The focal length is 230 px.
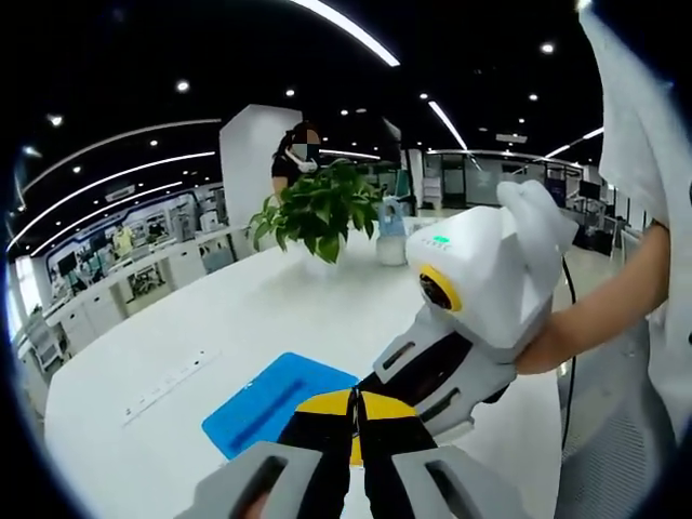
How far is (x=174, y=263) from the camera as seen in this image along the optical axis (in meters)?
1.828

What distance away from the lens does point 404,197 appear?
193.8 cm

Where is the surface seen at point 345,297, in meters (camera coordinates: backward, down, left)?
(-0.554, 0.048, 0.030)

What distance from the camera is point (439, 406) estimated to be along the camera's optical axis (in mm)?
109

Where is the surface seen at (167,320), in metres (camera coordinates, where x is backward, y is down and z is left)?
(-0.503, 0.129, 0.580)

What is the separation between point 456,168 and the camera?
478.5 cm

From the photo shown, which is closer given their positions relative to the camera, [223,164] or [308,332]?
[308,332]

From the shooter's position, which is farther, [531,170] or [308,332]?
[531,170]

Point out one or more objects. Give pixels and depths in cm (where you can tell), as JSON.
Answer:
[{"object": "leafy green plant", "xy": [319, 211], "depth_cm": 53.0}, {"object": "white pot", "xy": [391, 250], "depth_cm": 69.7}, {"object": "person", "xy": [292, 160]}, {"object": "white power strip", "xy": [164, 385]}]

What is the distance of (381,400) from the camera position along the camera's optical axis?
9.7 centimetres

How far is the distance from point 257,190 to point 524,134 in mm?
5708

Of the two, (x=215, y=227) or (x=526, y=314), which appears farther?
(x=215, y=227)

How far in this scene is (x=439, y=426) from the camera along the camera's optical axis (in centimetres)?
10.0

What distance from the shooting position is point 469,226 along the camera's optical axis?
3.62 inches

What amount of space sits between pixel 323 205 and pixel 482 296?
51.0cm

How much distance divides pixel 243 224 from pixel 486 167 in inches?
212.97

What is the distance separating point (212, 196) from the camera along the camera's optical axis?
144.85 inches

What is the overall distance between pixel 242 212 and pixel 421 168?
4325 millimetres
